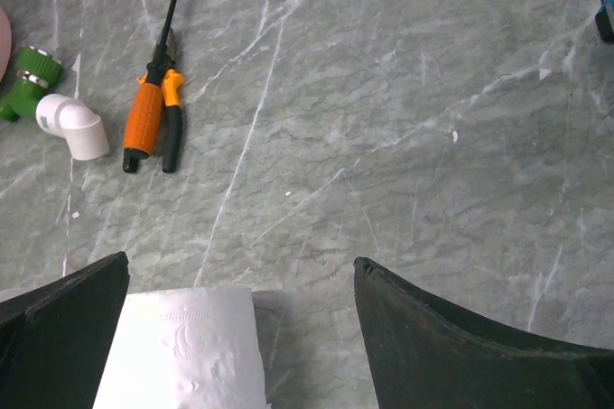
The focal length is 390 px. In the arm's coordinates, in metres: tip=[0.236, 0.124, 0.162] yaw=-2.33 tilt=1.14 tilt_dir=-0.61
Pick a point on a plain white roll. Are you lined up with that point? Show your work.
Plain white roll: pixel (182, 376)
Where the gripper would land if lowered straight down: (311, 287)
Offset right in the picture ≈ -0.050 m
Offset up in the picture ≈ -0.050 m
Picture right, in the arm's axes = (cos(yaw), sin(yaw)) = (cos(-2.33), sin(-2.33)) = (-0.688, -0.725)
Picture up, in the arm's axes = (-sin(yaw), cos(yaw)) = (0.725, -0.688)
Move = offset right × picture right + offset up × picture up = -0.050 × (-0.688, -0.725) + (-0.050) × (0.725, -0.688) = (-0.002, 0.071) m
Goal = tip + move = (0.236, 0.124) + (-0.002, 0.071) = (0.234, 0.195) m
Distance to move = √((-0.002)² + 0.071²) = 0.071 m
Lined up (within 0.02 m)? 0.071 ≥ 0.02, so no
